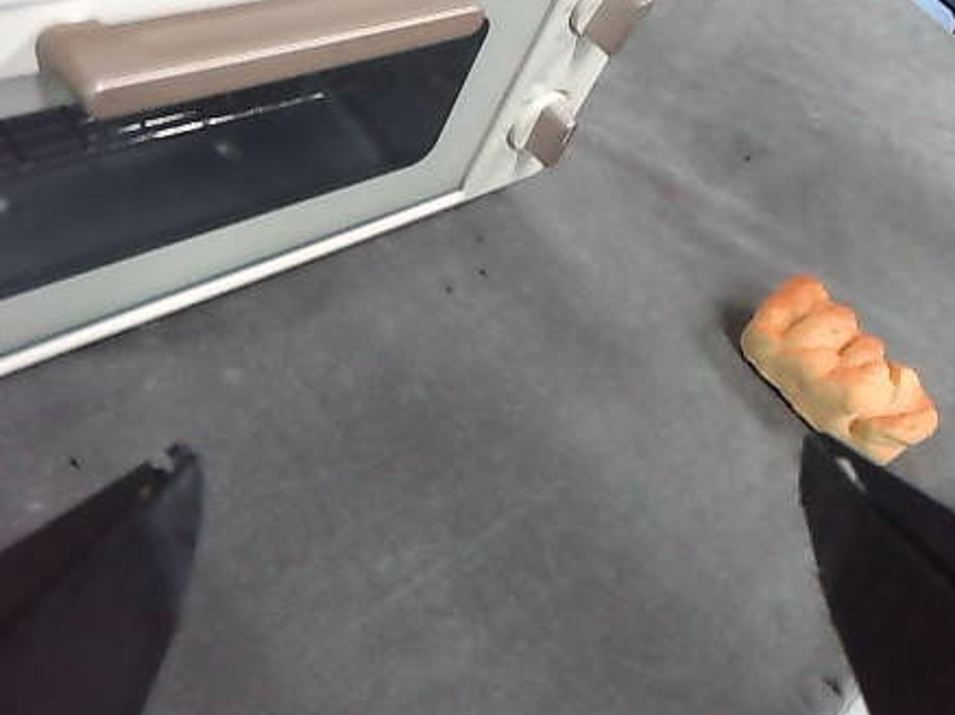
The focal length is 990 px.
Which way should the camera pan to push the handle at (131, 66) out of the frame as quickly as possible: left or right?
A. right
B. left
A. right
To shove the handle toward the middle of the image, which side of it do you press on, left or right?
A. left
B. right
A. left
